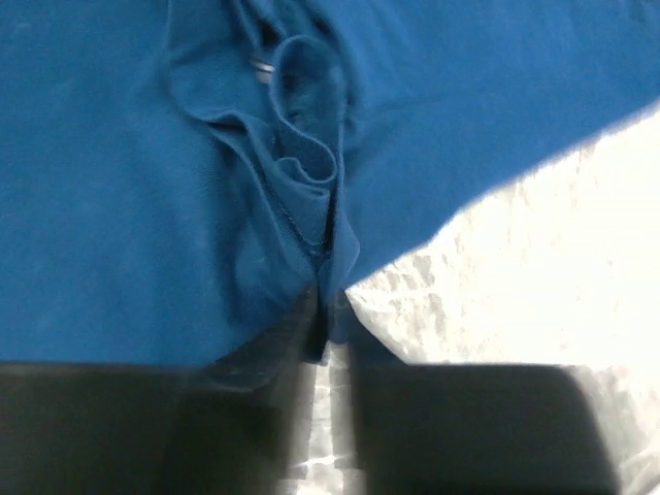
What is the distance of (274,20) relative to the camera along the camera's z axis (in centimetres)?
17.0

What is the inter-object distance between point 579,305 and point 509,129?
15.3 centimetres

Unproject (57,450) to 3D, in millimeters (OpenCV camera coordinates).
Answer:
(-21, 15, 30)

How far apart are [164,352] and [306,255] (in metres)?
0.075

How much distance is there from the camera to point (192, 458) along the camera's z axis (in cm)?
3.2

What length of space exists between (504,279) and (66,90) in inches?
9.85

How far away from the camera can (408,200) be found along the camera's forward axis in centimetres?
20.0

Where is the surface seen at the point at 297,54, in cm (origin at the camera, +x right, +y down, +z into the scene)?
(-1.8, -8.3, 17.5)

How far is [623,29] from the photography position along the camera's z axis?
234mm

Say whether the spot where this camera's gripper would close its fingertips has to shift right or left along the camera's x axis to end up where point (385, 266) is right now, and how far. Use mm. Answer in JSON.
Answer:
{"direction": "right", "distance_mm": 29}

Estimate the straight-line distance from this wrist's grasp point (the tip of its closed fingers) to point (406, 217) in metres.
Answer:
0.073

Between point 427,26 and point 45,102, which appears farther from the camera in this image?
point 427,26

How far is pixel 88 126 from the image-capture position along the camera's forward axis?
0.160 meters

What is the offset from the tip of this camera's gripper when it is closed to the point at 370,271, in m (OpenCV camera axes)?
(0.022, -0.005, 0.055)

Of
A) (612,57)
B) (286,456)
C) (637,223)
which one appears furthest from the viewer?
(637,223)

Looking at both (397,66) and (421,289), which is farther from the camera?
(421,289)

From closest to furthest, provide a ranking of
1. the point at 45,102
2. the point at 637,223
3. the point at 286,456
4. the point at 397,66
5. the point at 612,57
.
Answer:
the point at 286,456 < the point at 45,102 < the point at 397,66 < the point at 612,57 < the point at 637,223

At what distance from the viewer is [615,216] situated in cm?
28.4

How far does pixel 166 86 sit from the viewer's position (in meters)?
0.166

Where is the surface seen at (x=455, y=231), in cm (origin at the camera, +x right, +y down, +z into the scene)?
(6.9, -0.8, 23.9)

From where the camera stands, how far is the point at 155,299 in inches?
6.78

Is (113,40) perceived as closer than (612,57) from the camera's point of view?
Yes

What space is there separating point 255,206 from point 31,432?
15.2 centimetres

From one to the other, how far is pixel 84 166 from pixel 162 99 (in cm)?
4.1

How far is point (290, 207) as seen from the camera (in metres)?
0.169

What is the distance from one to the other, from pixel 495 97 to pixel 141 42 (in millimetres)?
168

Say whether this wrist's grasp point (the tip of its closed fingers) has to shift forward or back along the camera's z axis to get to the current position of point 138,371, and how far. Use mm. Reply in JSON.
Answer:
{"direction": "back", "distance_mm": 115}
